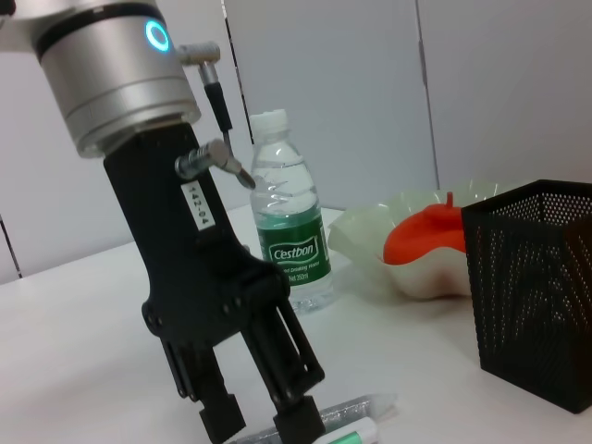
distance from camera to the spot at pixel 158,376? 441 mm
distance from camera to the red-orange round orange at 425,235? 476 mm
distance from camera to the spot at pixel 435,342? 412 mm
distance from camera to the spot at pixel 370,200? 767 mm
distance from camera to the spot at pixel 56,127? 807 mm
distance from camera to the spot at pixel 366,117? 721 mm
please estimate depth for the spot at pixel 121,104 232 mm
